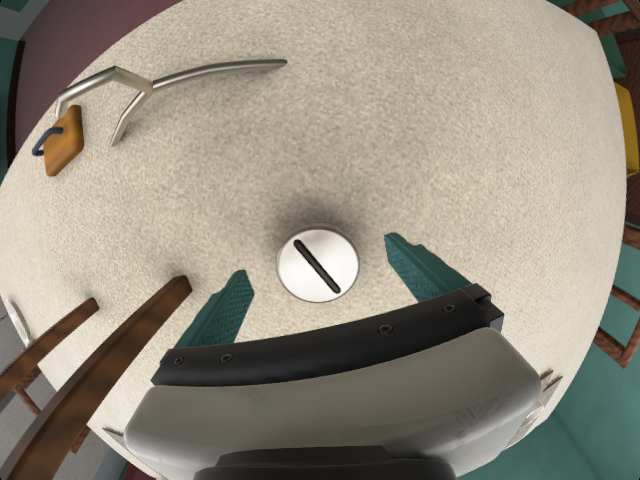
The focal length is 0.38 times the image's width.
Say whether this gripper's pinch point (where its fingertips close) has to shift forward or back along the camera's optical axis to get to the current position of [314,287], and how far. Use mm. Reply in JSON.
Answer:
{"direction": "forward", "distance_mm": 30}

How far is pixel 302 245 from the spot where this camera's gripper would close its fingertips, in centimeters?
2.6

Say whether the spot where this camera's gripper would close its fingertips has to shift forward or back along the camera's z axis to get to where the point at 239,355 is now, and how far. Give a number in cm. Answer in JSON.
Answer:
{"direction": "back", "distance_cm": 11.7}

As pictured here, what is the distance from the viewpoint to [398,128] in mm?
213

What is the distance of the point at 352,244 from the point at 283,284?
0.235 ft

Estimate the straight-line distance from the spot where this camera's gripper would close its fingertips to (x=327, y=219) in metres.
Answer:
0.068

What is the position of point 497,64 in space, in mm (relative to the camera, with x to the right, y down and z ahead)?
(223, -220, 185)

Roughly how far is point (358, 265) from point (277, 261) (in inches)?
2.81

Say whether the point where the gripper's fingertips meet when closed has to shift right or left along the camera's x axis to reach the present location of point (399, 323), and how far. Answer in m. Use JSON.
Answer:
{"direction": "right", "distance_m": 0.026}

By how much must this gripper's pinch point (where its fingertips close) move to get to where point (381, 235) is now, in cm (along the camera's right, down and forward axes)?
(6.6, -2.5, 5.9)

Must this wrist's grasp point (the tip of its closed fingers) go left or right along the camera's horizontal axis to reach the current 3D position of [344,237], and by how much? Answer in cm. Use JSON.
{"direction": "right", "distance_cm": 2.3}

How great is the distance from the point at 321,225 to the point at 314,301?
0.236ft

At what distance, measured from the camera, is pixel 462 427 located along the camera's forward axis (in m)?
0.029

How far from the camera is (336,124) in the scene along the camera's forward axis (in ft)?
0.695

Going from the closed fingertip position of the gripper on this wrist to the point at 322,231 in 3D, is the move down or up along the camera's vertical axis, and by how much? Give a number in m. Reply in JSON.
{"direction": "up", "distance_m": 0.027}

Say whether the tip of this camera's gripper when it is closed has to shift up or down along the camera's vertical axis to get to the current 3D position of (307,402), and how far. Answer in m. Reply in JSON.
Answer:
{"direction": "down", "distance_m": 0.016}

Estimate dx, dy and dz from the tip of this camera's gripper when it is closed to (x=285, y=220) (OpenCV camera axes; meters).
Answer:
(-0.032, -0.040, 0.053)

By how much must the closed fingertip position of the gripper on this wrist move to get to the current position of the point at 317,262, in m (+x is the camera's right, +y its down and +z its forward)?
(0.000, -0.001, 0.022)

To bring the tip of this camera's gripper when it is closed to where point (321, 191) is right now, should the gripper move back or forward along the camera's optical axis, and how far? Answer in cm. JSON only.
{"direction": "forward", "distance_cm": 4.6}

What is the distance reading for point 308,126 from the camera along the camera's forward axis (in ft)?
0.696
